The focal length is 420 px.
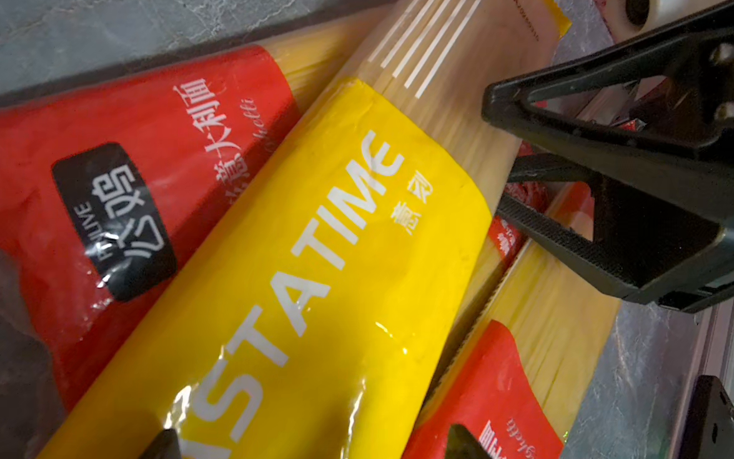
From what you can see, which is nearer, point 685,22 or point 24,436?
point 24,436

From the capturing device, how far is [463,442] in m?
0.09

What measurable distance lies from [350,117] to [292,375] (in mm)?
82

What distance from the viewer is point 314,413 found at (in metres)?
0.11

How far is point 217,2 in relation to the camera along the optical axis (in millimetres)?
172

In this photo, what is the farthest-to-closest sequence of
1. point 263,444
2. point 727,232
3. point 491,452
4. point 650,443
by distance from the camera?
point 650,443, point 491,452, point 727,232, point 263,444

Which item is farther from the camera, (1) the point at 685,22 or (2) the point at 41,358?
(1) the point at 685,22

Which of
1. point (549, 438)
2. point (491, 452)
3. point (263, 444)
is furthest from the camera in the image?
point (549, 438)

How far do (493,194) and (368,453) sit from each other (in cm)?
10.5

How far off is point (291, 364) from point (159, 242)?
0.05 metres

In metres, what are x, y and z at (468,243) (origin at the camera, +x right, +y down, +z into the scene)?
(0.036, 0.004, 0.163)

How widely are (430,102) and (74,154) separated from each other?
123mm

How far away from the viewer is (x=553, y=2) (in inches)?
9.39

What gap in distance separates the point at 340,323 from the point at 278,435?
1.23 inches

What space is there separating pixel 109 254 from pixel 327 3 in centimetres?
16.2

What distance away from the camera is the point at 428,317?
14.2 cm

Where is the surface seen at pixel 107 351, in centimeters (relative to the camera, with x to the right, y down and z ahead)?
(-7.0, 3.1, 10.7)

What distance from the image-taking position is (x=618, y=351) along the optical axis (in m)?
0.32

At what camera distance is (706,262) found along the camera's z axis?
15.2 cm

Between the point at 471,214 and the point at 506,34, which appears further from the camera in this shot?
the point at 506,34

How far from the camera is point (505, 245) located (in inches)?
8.48

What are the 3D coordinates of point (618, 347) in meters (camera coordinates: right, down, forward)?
(0.169, 0.074, 0.317)

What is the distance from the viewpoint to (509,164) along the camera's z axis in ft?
0.64
